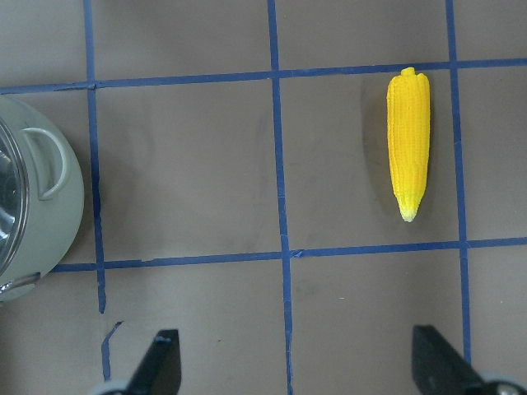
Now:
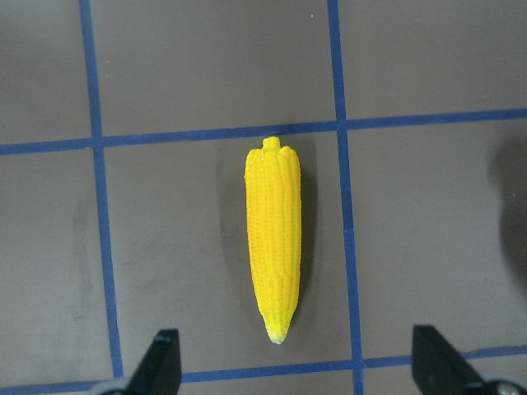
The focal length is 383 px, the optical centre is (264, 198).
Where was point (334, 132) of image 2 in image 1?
[448, 70]
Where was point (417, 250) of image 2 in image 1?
[508, 158]
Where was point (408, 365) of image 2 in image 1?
[502, 246]
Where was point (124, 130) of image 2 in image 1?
[295, 66]
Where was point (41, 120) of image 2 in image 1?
[236, 58]
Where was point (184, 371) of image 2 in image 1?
[333, 246]
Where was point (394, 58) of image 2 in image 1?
[492, 16]
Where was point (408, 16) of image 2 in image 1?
out of view
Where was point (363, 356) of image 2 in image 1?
[468, 238]
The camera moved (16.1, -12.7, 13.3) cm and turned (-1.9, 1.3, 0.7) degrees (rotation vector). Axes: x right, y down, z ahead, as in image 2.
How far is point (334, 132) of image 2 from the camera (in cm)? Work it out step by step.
Match in image 1: (448, 70)
Lens distortion: small
Corrected for the turn = (448, 70) rotated by (1.9, -1.3, -0.7) degrees = (438, 55)
Parallax in x = 438 - 334 = 104 px
Pixels from centre = 438 - 264 = 174 px
Depth = (focal length * move right - pixels from centre * move ahead) / parallax = (383 * 16.1 - 174 * 13.3) / 104 = (6166.3 - 2314.2) / 104 = 3852.1 / 104 = 37.0 cm
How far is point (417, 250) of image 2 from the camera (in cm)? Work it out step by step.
Match in image 1: (508, 158)
Lens distortion: small
Corrected for the turn = (508, 158) rotated by (1.9, -1.3, -0.7) degrees = (496, 143)
Parallax in y = 143 - 250 = -107 px
Pixels from centre = 143 - 198 = -55 px
Depth = (focal length * move down - pixels from centre * move ahead) / parallax = (383 * (-12.7) - (-55) * 13.3) / (-107) = (-4864.1 - (-731.5)) / (-107) = -4132.6 / (-107) = 38.6 cm
